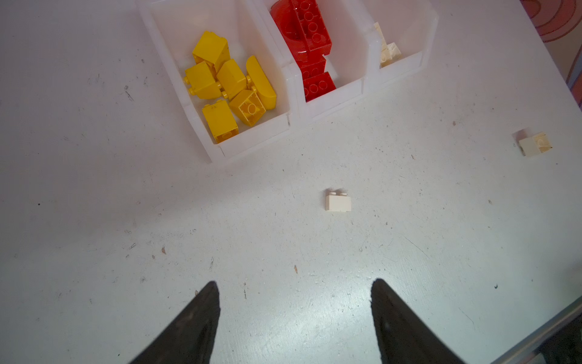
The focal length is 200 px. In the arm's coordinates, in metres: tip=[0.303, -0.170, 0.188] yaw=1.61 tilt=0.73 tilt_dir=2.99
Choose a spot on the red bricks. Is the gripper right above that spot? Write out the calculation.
Red bricks: at (317, 85)
Spot straight below the gripper: (267, 255)
Gap right in the picture ≈ 0.065 m
Gap up in the picture ≈ 0.225 m
Picture right, in the arm's axes = (cos(yaw), sin(yaw)) = (cos(1.61), sin(1.61)) = (-0.039, 0.999)
Picture up, in the arm's axes = (-sin(yaw), cos(yaw)) = (-0.999, -0.039)
Move = gap right × picture right + gap up × picture up = 0.065 × (-0.039, 0.999) + 0.225 × (-0.999, -0.039) = (-0.227, 0.056) m
Goal = tip + move = (0.303, -0.170) + (-0.227, 0.056) = (0.076, -0.114) m
Length of the move = √((-0.227)² + 0.056²) = 0.234 m
Lined up (within 0.02 m)? 0.234 ≥ 0.02, so no
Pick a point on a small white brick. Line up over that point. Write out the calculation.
Small white brick: at (338, 202)
Spot straight below the gripper: (267, 255)
Gap right in the picture ≈ 0.094 m
Gap up in the picture ≈ 0.064 m
Picture right, in the arm's axes = (cos(yaw), sin(yaw)) = (cos(1.61), sin(1.61)) = (-0.039, 0.999)
Picture up, in the arm's axes = (-sin(yaw), cos(yaw)) = (-0.999, -0.039)
Move = gap right × picture right + gap up × picture up = 0.094 × (-0.039, 0.999) + 0.064 × (-0.999, -0.039) = (-0.068, 0.091) m
Goal = tip + move = (0.303, -0.170) + (-0.068, 0.091) = (0.235, -0.079) m
Length of the move = √((-0.068)² + 0.091²) = 0.114 m
Lined up before moving (within 0.02 m)? 0.114 ≥ 0.02, so no
